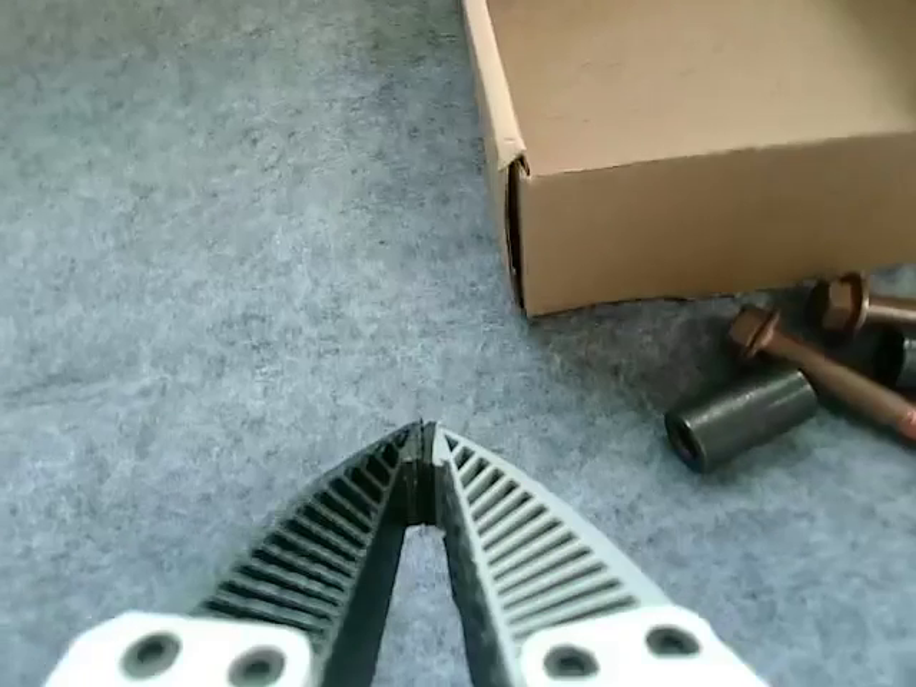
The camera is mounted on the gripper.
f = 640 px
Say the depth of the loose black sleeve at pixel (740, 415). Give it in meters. 0.161 meters
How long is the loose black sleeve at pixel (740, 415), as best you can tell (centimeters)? 3.7 centimeters
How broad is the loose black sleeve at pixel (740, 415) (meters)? 0.017 meters
